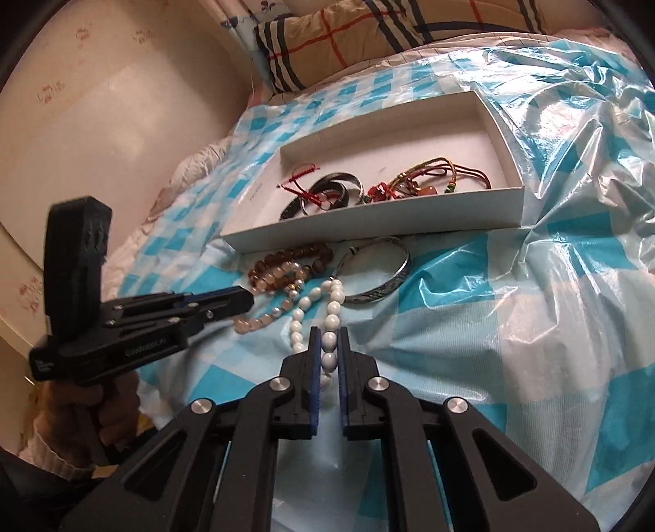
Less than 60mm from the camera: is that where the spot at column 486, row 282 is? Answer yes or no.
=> no
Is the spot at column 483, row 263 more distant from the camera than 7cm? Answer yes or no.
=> yes
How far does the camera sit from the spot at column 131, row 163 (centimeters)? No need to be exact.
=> 64cm
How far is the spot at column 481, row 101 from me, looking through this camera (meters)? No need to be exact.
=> 0.17m
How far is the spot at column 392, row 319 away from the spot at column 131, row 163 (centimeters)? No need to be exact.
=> 101cm
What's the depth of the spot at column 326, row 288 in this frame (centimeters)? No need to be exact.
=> 17cm
